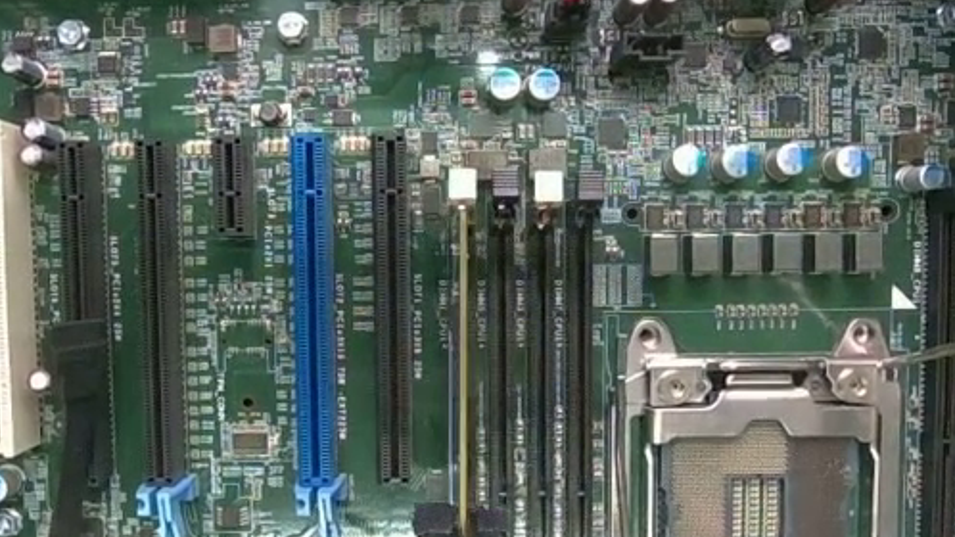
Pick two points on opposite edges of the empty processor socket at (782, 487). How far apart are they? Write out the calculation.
True size ≈ 7.2 cm
Edge pixels: (631, 487), (900, 487)
Size in the image = 900 − 631 = 269 px
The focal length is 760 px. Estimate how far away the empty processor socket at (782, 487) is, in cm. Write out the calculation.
Distance = focal length × true size ÷ size in the image = 760 × 7.2 ÷ 269 = 20.3 cm
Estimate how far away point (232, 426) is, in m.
0.206
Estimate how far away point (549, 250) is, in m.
0.198
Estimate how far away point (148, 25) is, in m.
0.201
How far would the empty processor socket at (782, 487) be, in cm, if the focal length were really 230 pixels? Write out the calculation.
Distance = focal length × true size ÷ size in the image = 230 × 7.2 ÷ 269 = 6.2 cm
